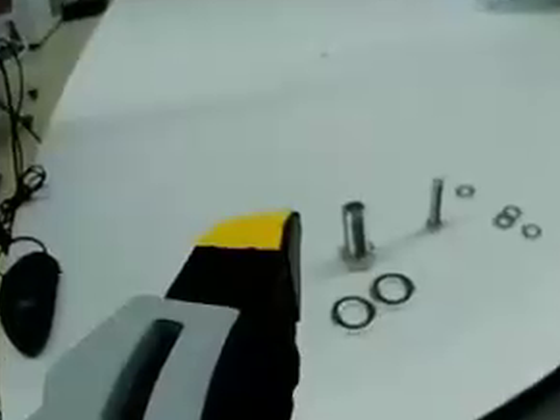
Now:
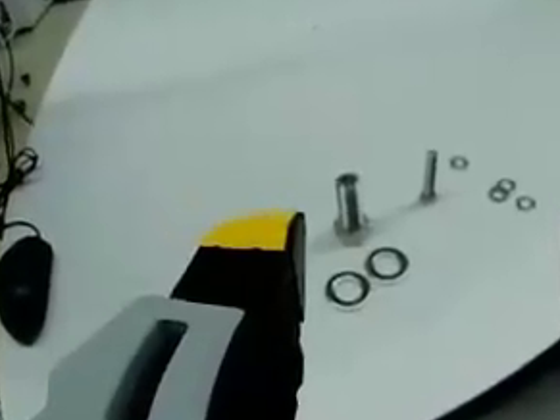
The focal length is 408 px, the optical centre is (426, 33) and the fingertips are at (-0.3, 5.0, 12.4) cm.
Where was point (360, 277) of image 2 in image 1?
[365, 301]
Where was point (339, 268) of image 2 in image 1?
[345, 293]
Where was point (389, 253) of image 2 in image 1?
[395, 278]
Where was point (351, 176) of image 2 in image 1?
[357, 204]
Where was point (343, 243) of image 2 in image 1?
[349, 269]
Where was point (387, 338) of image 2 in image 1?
[393, 360]
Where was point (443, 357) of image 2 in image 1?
[448, 380]
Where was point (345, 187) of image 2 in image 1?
[351, 215]
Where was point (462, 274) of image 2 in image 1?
[468, 300]
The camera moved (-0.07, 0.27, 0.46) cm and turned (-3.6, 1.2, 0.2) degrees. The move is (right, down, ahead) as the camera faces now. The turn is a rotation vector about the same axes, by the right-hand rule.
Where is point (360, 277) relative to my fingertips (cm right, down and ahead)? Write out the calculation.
Match in image 1: (365, 301)
Lens distortion: too large to triangulate
Depth by eye: about 28.2 cm
Right of the camera: about -5.3 cm
Down from the camera: about 19.5 cm
Offset = (right, down, depth) - fingertips = (-5.3, 19.5, 28.2) - (-0.3, 5.0, 12.4) = (-5.0, 14.5, 15.8) cm
Between the fingers? no
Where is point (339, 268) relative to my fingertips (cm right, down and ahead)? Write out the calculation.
Match in image 1: (345, 293)
Lens distortion: too large to triangulate
Depth by eye: about 28.7 cm
Right of the camera: about -7.1 cm
Down from the camera: about 19.1 cm
Offset = (right, down, depth) - fingertips = (-7.1, 19.1, 28.7) - (-0.3, 5.0, 12.4) = (-6.8, 14.1, 16.3) cm
Between the fingers? no
